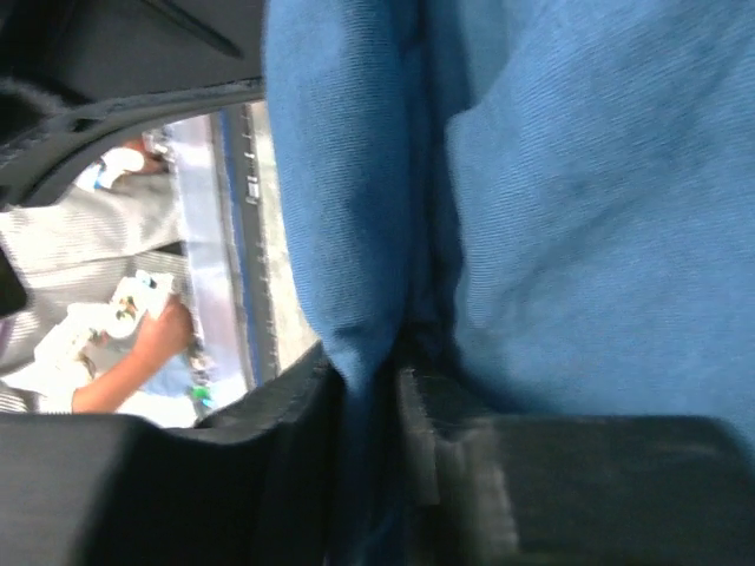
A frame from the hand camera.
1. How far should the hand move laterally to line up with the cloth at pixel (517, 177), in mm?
Right by 31 mm.
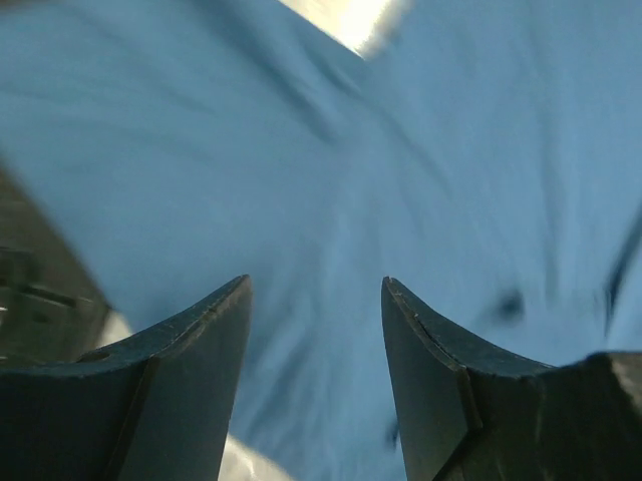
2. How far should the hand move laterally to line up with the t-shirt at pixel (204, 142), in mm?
Left by 62 mm.
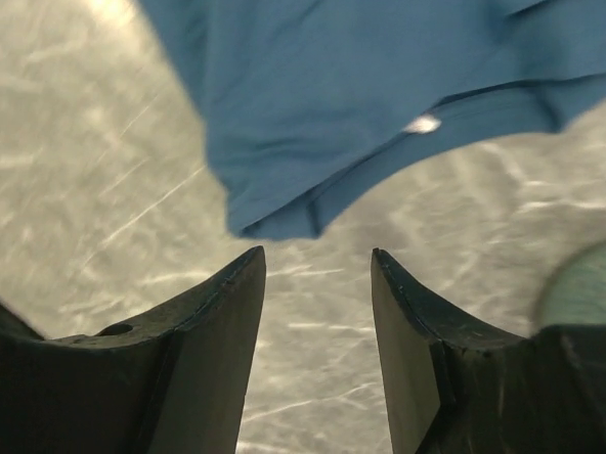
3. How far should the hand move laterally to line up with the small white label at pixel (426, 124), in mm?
Right by 60 mm.
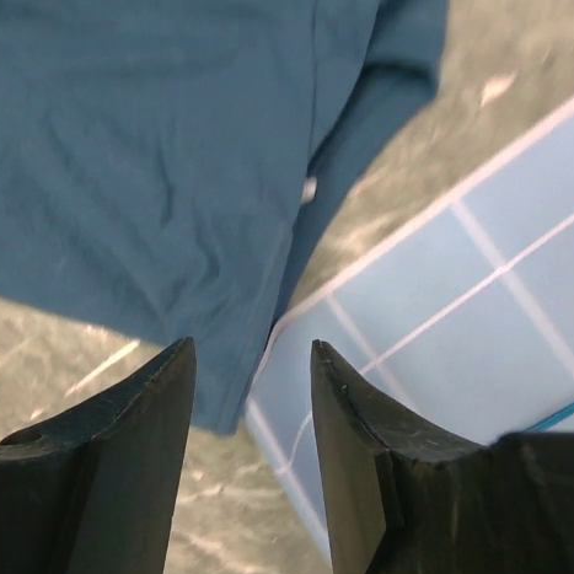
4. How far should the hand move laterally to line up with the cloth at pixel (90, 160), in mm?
Left by 91 mm.
